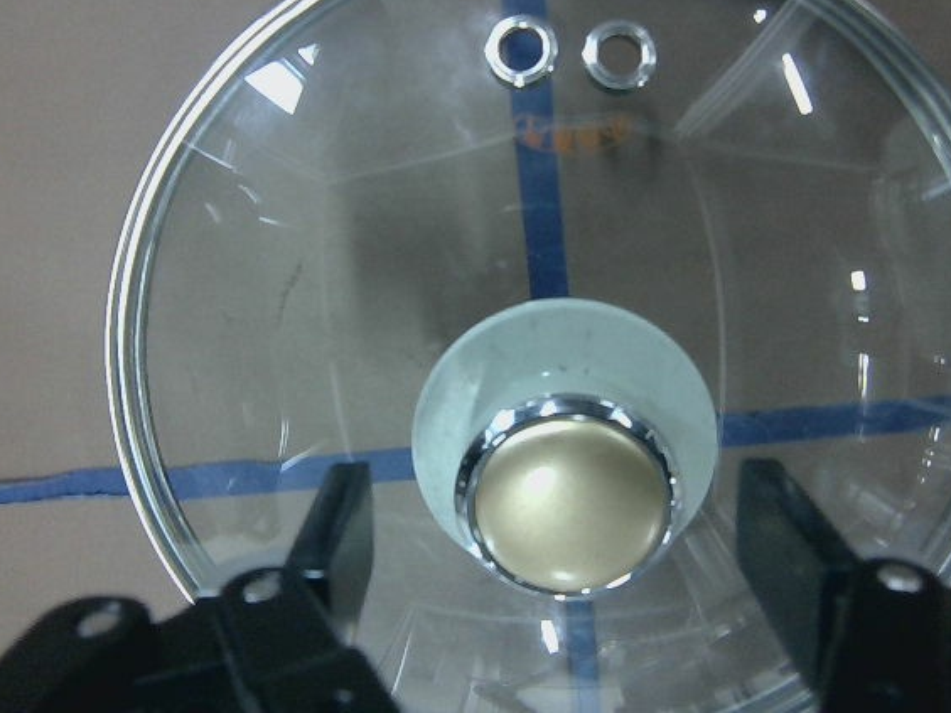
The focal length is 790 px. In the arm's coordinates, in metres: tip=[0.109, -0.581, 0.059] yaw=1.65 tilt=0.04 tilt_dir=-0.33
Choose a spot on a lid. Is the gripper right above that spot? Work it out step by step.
Lid: at (629, 113)
Going straight down, the gripper lands at: (556, 497)
Gap right in the image ≈ 0.020 m
Gap up in the image ≈ 0.075 m
Image right, in the arm's axes = (cos(yaw), sin(yaw)) = (cos(1.65), sin(1.65)) = (-0.079, 0.997)
Image up, in the arm's axes = (-sin(yaw), cos(yaw)) = (-0.997, -0.079)
Move = gap right * image right + gap up * image up = 0.020 * (-0.079, 0.997) + 0.075 * (-0.997, -0.079) = (-0.076, 0.014) m
Target = tip + move = (0.109, -0.581) + (-0.076, 0.014) = (0.033, -0.567) m
Distance to move = sqrt((-0.076)^2 + 0.014^2) = 0.077 m
Lined up (within 0.02 m)? 0.077 >= 0.02, so no
